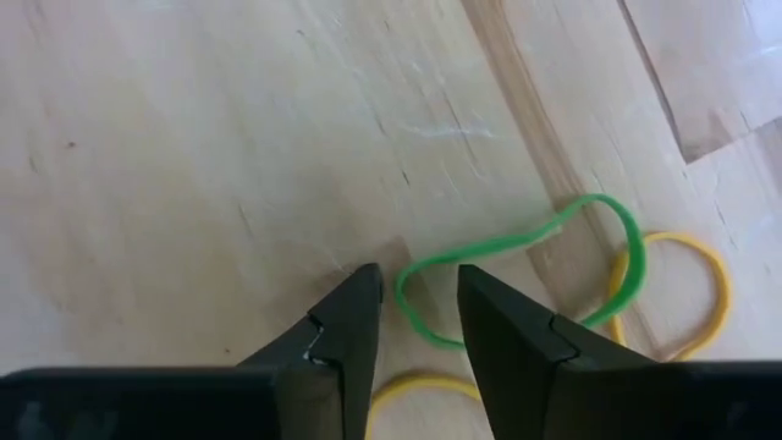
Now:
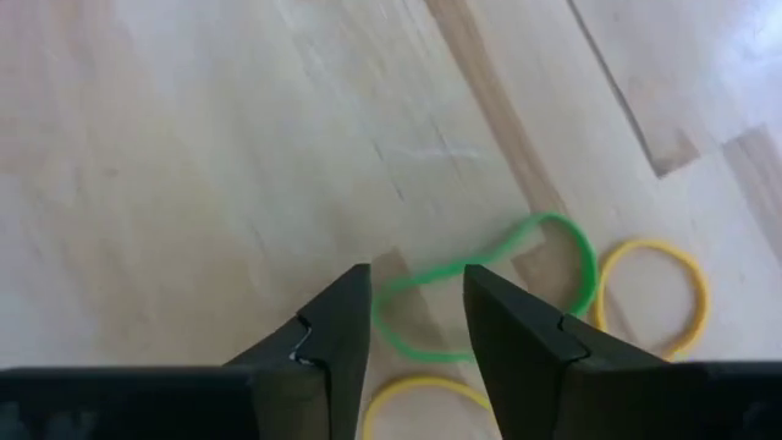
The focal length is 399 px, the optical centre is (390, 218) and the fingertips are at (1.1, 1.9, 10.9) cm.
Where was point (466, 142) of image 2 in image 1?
[480, 119]
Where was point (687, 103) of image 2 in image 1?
[721, 82]
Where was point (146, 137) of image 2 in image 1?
[112, 103]
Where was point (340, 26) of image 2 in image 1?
out of view
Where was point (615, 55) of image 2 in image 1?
[646, 19]
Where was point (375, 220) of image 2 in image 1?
[378, 205]
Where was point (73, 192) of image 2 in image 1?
[27, 164]
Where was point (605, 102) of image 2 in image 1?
[636, 77]
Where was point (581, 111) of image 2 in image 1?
[607, 86]
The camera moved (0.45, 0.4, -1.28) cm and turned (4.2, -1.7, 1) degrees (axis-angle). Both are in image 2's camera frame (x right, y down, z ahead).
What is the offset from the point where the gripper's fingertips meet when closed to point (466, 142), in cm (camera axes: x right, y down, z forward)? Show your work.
Same point in image 1: (480, 119)
Lens distortion: small
Without the rotation = (480, 119) rotated by (-4.2, 1.7, -1) degrees = (490, 147)
Shift in x = 490 - 466 = 24 px
Pixels from centre = 490 - 390 = 100 px
Depth = (focal length * move right - pixels from centre * move ahead) / shift = (399 * 0.45 - 100 * (-1.28)) / 24 = (179.55 - (-128)) / 24 = 307.55 / 24 = 12.8 cm
Right of the camera = (x - centre x) * depth / focal length = (466 - 390) * 12.8 / 399 = 2.4 cm
Down from the camera = (y - centre y) * depth / focal length = (142 - 218) * 12.8 / 399 = -2.4 cm
From the fingertips = (right, down, depth) - fingertips = (2.4, -2.4, 12.8) - (1.1, 1.9, 10.9) = (1.3, -4.3, 1.9) cm
Would closing now pinch that exact spot? no
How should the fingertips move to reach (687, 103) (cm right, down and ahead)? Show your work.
Same point in image 1: (721, 82)
Lens distortion: small
Without the rotation = (721, 82) rotated by (-4.2, 1.7, -1) degrees = (731, 105)
Shift in x = 731 - 687 = 44 px
Pixels from centre = 731 - 390 = 341 px
Depth = (focal length * move right - pixels from centre * move ahead) / shift = (399 * 0.45 - 341 * (-1.28)) / 44 = (179.55 - (-436.48)) / 44 = 616.03 / 44 = 14.0 cm
Right of the camera ~ 10.6 cm
Down from the camera ~ -4.1 cm
From the fingertips = (right, down, depth) - fingertips = (10.6, -4.1, 14.0) - (1.1, 1.9, 10.9) = (9.5, -6.0, 3.1) cm
Would closing now pinch that exact spot? no
